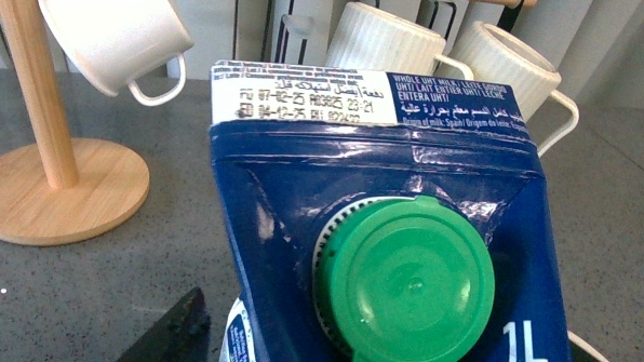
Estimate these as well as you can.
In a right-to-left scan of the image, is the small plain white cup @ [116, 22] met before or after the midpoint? after
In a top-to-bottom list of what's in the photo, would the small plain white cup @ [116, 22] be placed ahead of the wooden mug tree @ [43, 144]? yes
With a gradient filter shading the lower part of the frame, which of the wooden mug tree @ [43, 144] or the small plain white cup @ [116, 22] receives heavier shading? the wooden mug tree
